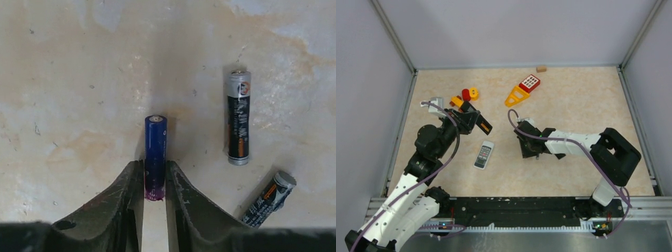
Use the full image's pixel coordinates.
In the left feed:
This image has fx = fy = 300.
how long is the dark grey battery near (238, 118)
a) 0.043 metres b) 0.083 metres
a) 0.043 metres
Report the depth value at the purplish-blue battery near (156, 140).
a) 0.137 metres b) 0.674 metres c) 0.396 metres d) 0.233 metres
a) 0.137 metres
